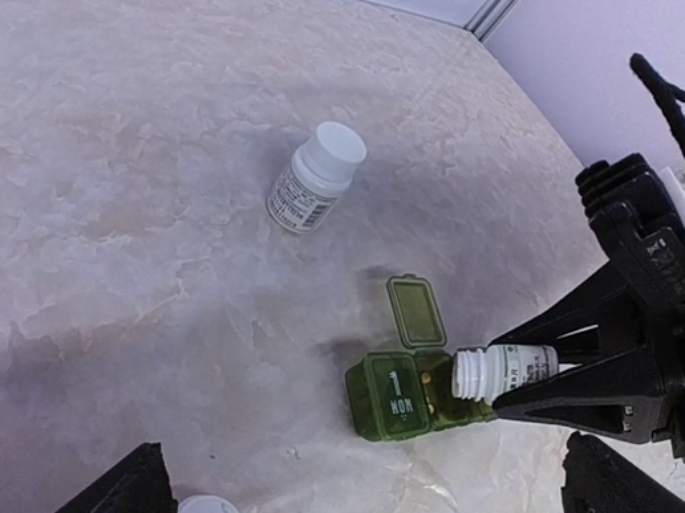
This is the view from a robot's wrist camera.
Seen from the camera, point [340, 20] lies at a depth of 0.446 m.
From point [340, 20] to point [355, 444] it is 0.410 m.
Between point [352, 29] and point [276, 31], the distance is 0.107 m.
